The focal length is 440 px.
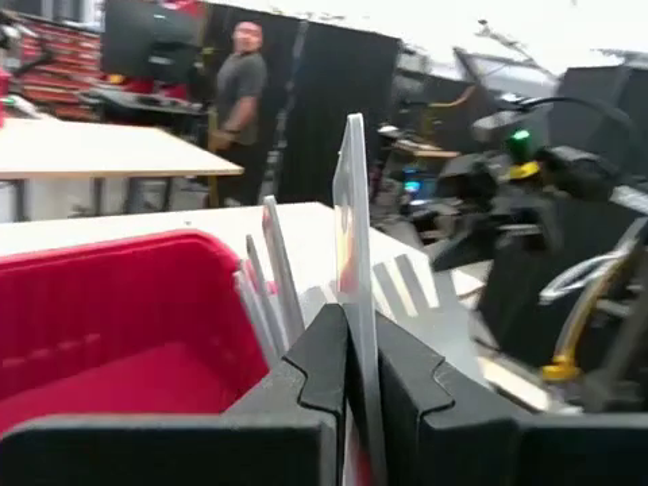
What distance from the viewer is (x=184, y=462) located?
3.5 centimetres

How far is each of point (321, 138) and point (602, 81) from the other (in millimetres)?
1885

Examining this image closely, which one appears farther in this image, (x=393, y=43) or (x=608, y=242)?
(x=393, y=43)

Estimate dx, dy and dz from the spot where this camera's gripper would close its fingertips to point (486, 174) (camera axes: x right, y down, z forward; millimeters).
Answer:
(184, -100, 409)

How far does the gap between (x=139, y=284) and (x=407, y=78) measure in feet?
13.520

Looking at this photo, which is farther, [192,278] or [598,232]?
[598,232]

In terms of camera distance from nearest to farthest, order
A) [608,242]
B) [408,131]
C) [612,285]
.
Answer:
[612,285], [608,242], [408,131]

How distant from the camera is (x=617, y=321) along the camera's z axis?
46.79 inches

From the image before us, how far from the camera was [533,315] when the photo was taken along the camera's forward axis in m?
2.564

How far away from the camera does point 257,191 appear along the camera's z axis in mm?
3805

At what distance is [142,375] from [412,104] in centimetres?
420.7

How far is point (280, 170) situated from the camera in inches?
144.63

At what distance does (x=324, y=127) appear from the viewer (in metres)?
3.437

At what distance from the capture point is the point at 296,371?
0.070m

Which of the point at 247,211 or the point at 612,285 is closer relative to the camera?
the point at 612,285

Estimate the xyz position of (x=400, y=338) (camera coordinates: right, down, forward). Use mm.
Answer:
(15, 18, 84)

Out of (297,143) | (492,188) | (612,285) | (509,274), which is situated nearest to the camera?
(492,188)

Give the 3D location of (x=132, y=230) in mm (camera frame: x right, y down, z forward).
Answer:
(-496, -33, 1114)

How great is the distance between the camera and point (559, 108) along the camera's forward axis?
254.6 cm

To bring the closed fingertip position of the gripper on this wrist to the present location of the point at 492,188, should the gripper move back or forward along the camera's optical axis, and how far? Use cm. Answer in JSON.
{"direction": "forward", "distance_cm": 41.6}

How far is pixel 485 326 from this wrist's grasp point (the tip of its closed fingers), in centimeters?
321.7

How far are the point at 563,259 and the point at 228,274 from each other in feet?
7.545

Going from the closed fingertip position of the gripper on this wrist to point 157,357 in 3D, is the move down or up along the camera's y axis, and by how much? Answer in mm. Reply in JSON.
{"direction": "down", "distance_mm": 156}

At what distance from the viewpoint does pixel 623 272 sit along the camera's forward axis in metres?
1.186

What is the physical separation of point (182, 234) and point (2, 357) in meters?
0.265

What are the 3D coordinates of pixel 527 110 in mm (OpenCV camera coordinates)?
(245, -161, 535)

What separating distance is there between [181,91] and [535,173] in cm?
263.7
